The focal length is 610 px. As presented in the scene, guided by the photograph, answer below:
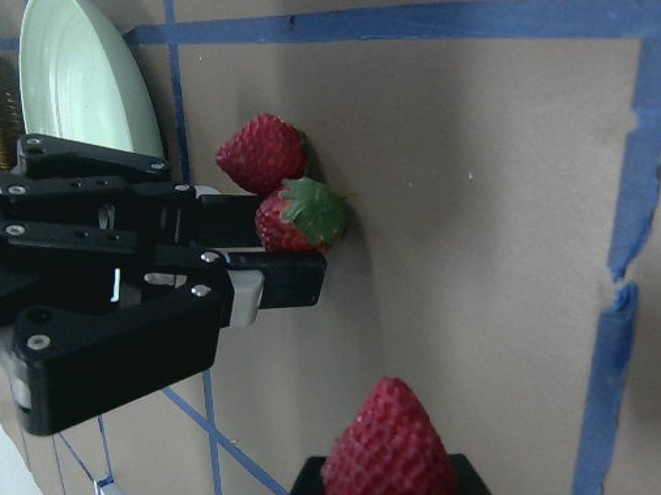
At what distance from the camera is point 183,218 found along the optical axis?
0.241 m

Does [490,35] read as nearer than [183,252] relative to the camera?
Yes

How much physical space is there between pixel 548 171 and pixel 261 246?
0.121m

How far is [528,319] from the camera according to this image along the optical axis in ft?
0.590

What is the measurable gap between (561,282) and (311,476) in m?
0.087

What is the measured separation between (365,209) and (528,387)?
0.279 ft

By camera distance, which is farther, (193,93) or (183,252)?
(193,93)

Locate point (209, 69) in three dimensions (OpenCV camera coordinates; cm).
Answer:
(-5.6, -8.3, 28.8)

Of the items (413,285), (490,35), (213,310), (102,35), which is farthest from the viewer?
(102,35)

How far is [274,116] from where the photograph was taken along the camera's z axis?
0.243 metres

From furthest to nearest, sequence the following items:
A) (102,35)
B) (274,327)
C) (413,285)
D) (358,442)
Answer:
(102,35)
(274,327)
(413,285)
(358,442)

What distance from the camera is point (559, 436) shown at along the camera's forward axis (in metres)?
0.180

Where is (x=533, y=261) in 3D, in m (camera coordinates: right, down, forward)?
(0.059, 0.004, 0.174)

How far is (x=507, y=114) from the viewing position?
171 mm

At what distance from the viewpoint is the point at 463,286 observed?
197 mm

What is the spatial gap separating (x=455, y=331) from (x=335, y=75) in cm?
10.1

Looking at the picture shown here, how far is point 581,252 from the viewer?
16.2 centimetres

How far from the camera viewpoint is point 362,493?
120 mm

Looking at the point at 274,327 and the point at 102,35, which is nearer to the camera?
the point at 274,327

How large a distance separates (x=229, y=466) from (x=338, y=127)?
246 mm

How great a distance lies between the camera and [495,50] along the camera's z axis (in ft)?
0.557

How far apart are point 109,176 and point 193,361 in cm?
8.6

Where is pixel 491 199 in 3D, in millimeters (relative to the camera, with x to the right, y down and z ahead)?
(48, -14, 181)
